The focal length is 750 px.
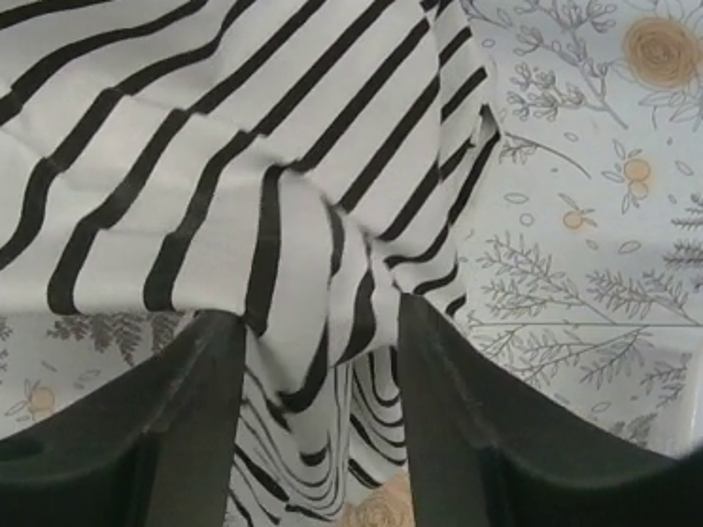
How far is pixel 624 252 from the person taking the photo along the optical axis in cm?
35.5

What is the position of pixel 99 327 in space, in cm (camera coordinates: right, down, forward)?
(-11.2, 2.8, 32.6)

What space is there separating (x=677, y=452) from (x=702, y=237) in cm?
15.7

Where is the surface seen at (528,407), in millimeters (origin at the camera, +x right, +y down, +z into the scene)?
(21, 17, 92)

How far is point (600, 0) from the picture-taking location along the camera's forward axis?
37.7cm

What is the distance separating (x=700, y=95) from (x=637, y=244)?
8.7 cm

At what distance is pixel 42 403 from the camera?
1.048 feet

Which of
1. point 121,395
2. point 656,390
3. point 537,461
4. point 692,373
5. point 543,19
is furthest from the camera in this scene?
point 543,19

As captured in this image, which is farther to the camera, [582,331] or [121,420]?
[582,331]

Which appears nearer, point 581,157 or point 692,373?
point 692,373

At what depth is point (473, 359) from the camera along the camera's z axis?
0.108 metres

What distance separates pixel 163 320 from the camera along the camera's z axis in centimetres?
33.0

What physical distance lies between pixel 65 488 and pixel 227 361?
2.82 inches

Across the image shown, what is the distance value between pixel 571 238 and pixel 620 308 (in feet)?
0.128

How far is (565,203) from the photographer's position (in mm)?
356

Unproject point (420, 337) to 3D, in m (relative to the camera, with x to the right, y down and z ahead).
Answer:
(0.011, 0.012, 0.119)

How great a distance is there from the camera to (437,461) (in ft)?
0.316

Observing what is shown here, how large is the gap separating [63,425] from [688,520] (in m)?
0.067

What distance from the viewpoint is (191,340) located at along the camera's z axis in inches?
4.49

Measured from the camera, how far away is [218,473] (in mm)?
115

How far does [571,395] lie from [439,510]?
262 millimetres

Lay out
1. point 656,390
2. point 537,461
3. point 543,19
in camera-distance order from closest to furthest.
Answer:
point 537,461
point 656,390
point 543,19
